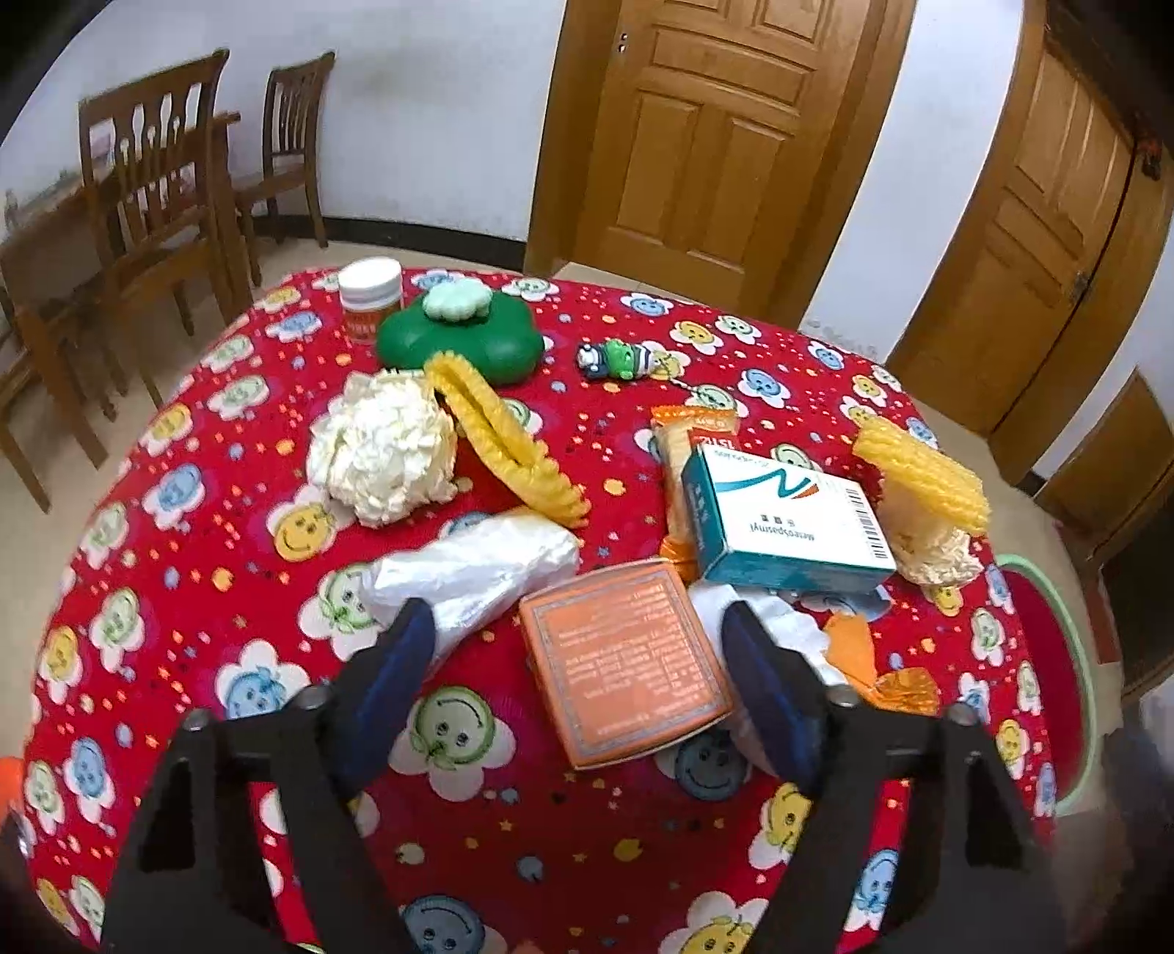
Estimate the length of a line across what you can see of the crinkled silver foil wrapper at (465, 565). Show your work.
Physical span ≈ 3.3 cm
Endpoints: (444, 531), (498, 616)
Span in pixels = √((498 − 444)² + (616 − 531)²) = 101 px
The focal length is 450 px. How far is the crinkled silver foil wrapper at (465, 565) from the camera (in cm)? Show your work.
Depth = focal length × physical span / span in pixels = 450 × 3.3 / 101 = 14.7 cm
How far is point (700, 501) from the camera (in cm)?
15.5
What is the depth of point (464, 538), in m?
0.14
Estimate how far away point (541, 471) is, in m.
0.15
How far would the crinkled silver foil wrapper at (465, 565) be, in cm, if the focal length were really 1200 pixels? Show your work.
Depth = focal length × physical span / span in pixels = 1200 × 3.3 / 101 = 39.2 cm
